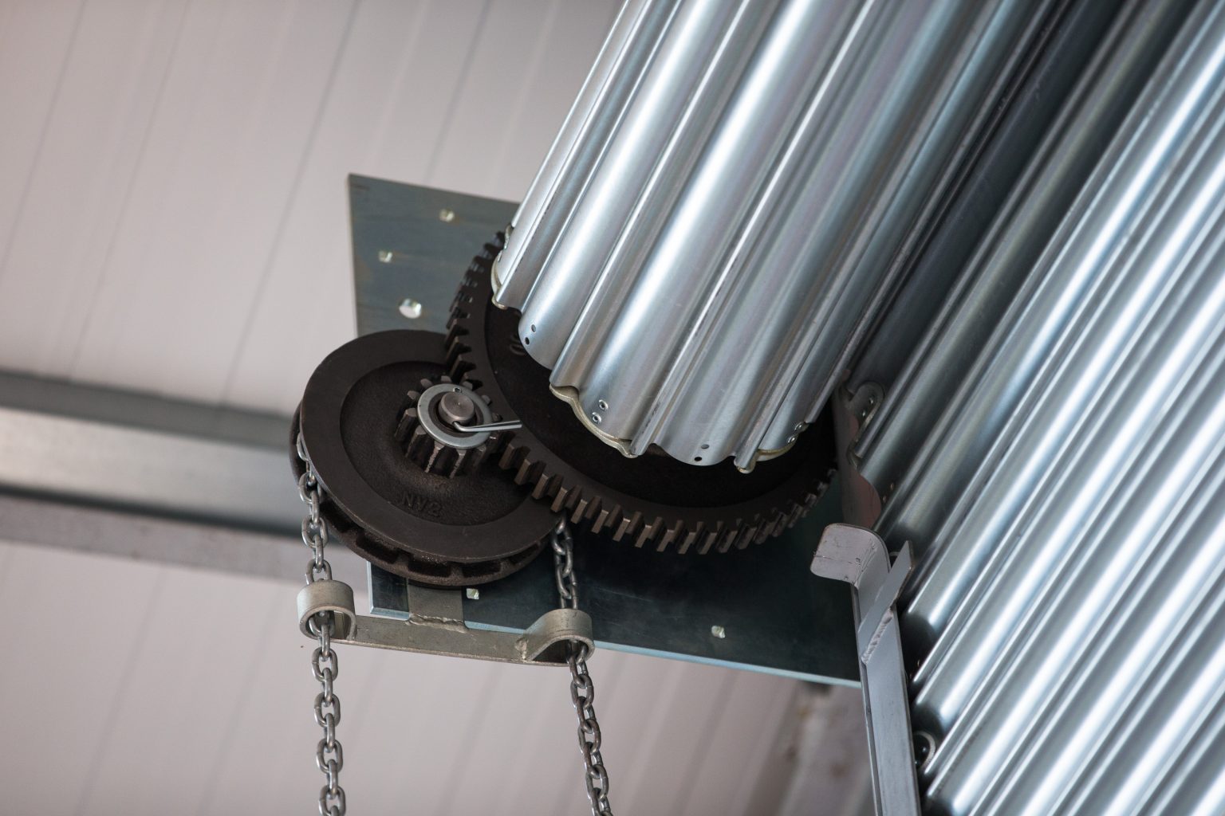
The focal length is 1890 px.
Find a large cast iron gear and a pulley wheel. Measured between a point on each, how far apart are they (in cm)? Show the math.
Large cast iron gear: at (601, 468), depth ≈ 163.1 cm
Pulley wheel: at (395, 482), depth ≈ 160.9 cm
Difference across the image ≈ 17.5 cm
Depth difference = 163.1 - 160.9 = 2.2 cm
Distance = √(difference across the image² + depth difference²) = √(17.5² + 2.2²) = 17.6 cm
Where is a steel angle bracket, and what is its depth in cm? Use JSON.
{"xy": [445, 628], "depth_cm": 156.6}
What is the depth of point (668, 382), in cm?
153.8
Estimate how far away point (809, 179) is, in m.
1.482
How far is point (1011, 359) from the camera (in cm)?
153.5
